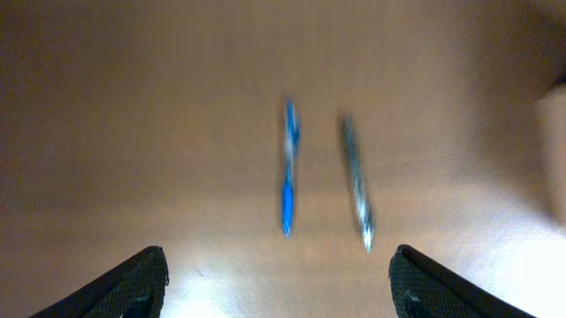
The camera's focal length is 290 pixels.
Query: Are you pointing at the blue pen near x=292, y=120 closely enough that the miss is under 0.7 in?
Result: No
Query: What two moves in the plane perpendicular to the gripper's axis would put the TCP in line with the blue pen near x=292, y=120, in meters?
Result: 0.009 right, 0.028 down
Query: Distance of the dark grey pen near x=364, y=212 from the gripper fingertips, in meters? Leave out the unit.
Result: 0.231
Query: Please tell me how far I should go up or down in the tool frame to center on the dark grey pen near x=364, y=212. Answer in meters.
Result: 0.114 down
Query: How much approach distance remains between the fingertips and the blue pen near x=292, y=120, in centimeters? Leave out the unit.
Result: 23.3
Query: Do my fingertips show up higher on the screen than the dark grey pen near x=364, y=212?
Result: No
